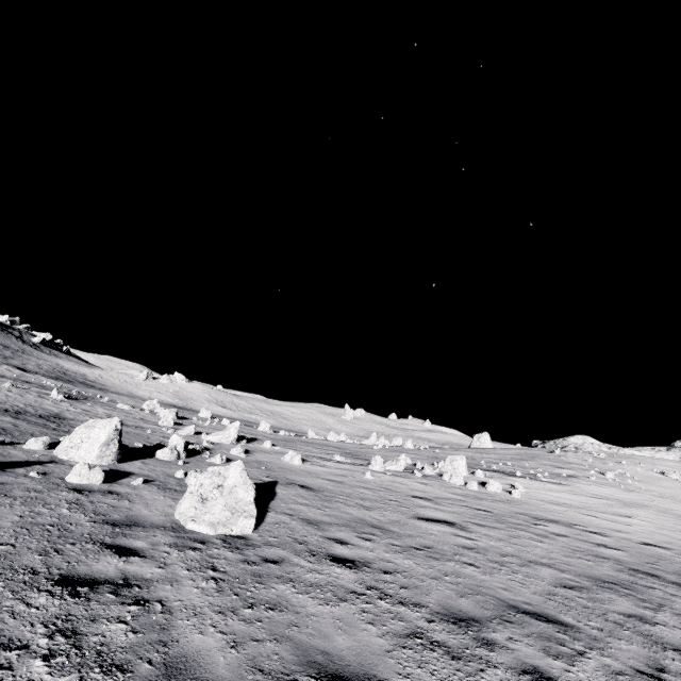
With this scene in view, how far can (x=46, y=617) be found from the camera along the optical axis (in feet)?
11.4

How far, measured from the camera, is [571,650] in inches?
192

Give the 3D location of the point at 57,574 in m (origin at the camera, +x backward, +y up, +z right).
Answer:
(-4.25, -2.92, -3.53)

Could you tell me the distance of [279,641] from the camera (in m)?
3.86

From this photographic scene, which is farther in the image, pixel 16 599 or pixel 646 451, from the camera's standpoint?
pixel 646 451

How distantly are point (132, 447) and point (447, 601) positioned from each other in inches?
502

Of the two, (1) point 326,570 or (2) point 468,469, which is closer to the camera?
(1) point 326,570

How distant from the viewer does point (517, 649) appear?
15.2 feet

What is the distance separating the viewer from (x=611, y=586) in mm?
7816

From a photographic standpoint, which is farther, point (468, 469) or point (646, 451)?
point (646, 451)

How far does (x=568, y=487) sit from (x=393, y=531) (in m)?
19.7

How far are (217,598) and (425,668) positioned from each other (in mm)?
2654

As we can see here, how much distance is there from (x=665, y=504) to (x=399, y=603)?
2711cm

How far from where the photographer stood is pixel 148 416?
26219 mm

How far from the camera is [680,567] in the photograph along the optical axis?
33.8 ft

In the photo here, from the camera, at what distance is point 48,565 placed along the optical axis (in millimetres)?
4391

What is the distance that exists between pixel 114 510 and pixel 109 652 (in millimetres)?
4189

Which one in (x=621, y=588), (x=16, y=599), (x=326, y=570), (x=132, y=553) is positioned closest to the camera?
(x=16, y=599)

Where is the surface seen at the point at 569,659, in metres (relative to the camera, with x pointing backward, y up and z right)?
(-4.64, -4.34, 3.13)

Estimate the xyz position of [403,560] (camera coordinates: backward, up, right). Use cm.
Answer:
(-706, -455, 131)

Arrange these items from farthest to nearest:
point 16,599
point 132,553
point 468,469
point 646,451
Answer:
1. point 646,451
2. point 468,469
3. point 132,553
4. point 16,599

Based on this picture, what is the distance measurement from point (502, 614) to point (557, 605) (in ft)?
5.24

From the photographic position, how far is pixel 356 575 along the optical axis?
596 centimetres
